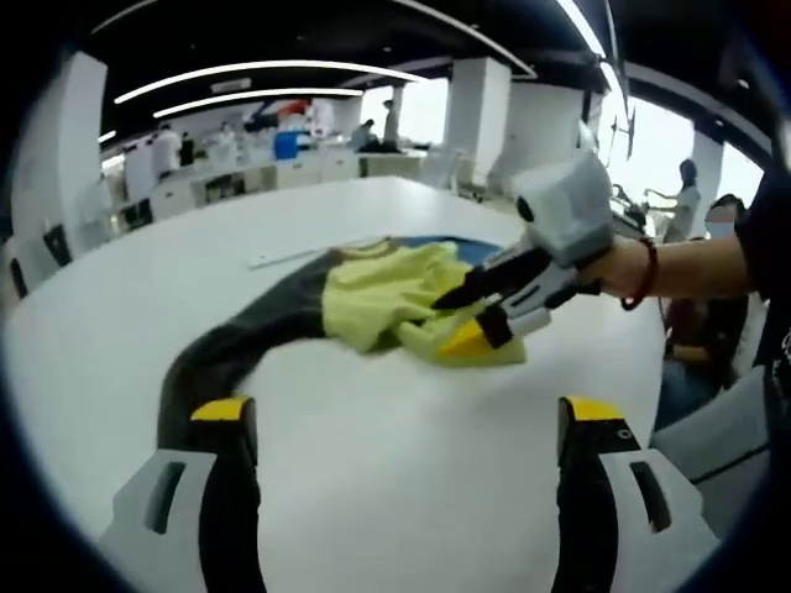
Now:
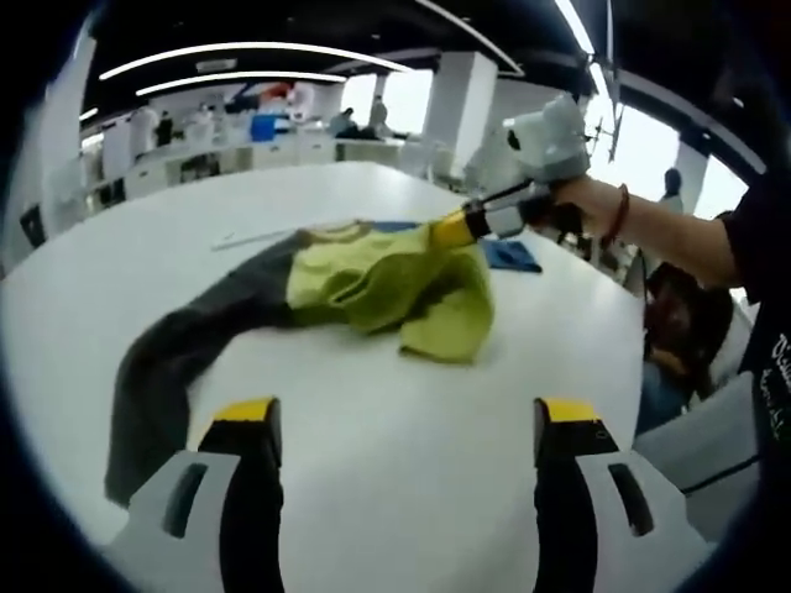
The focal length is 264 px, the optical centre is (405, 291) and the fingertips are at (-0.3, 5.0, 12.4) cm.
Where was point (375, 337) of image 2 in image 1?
[408, 347]
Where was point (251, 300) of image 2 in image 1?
[291, 315]
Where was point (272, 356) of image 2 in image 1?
[308, 366]
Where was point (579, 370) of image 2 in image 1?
[602, 369]
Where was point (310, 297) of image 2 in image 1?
[345, 311]
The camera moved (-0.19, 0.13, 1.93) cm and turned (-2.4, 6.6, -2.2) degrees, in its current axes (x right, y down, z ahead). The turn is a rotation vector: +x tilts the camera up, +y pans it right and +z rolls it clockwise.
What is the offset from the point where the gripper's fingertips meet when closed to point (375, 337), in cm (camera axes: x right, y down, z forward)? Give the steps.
Same point in image 1: (408, 347)
Lens distortion: small
Without the rotation = (408, 347) rotated by (2.4, -6.6, 2.2) degrees = (376, 335)
Parallax in y = 335 − 337 = -2 px, too small to triangulate
Depth ≈ 25.5 cm
Right of the camera ≈ -3.0 cm
Down from the camera ≈ 4.6 cm
From the fingertips = (right, down, depth) − fingertips = (-3.0, 4.6, 25.5) − (-0.3, 5.0, 12.4) = (-2.7, -0.4, 13.1) cm
Between the fingers? no
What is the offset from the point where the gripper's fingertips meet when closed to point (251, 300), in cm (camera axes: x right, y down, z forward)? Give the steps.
Same point in image 1: (291, 315)
Lens distortion: too large to triangulate
Depth ≈ 23.1 cm
Right of the camera ≈ -15.4 cm
Down from the camera ≈ 0.9 cm
From the fingertips = (right, down, depth) − fingertips = (-15.4, 0.9, 23.1) − (-0.3, 5.0, 12.4) = (-15.1, -4.1, 10.7) cm
Between the fingers? no
